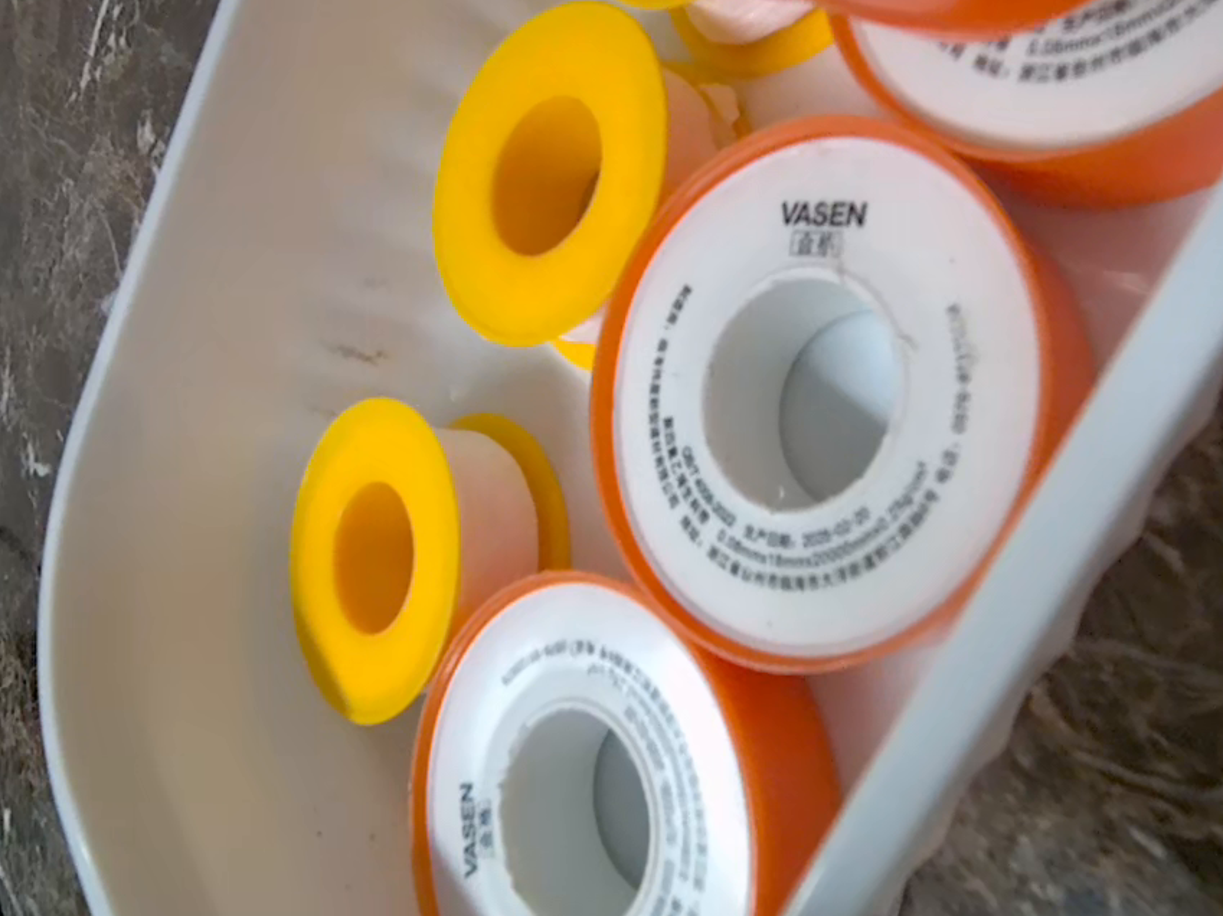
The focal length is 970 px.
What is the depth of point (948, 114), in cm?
12.7
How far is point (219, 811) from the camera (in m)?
0.17
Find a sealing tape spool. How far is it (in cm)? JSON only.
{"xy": [847, 359], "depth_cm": 14.7}
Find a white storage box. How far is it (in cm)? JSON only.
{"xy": [232, 802], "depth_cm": 17.8}
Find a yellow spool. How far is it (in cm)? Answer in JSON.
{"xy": [424, 509], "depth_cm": 17.7}
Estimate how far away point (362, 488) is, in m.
0.19
